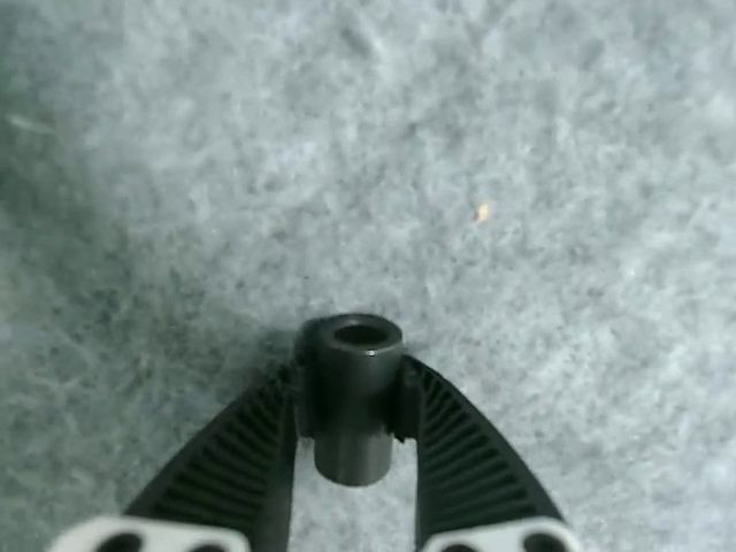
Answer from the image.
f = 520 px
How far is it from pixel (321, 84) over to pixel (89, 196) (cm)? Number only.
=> 4.8
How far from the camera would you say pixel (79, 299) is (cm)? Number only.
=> 10.4
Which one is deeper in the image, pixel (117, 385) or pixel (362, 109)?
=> pixel (117, 385)
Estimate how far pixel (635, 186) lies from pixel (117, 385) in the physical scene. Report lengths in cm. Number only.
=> 11.0
